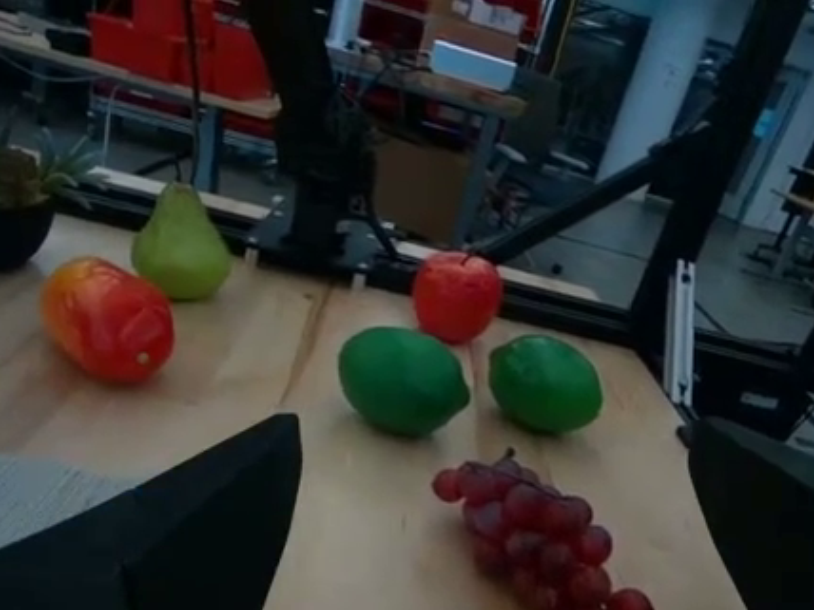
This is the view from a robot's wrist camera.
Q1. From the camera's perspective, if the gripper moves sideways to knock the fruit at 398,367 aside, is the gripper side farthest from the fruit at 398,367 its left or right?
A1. right

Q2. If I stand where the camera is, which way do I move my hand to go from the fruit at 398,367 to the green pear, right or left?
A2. left

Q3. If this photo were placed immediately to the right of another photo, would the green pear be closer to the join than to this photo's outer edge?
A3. yes

